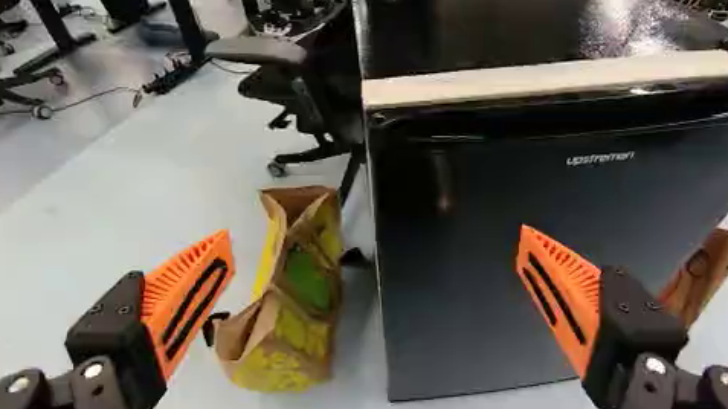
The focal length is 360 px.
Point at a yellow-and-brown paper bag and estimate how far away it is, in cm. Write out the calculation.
Position in the image: (292, 305)
Edge pixels: (260, 392), (295, 189)
Apparent span = √((295 - 260)² + (392 - 189)²) = 206 px
Physical span ≈ 47.0 cm
Depth = focal length × physical span / apparent span = 360 × 47.0 / 206 = 82.1 cm
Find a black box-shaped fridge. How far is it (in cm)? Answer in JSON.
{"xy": [475, 296], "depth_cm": 52.8}
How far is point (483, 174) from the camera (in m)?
0.366
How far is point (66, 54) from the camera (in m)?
2.581
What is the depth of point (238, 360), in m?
0.639
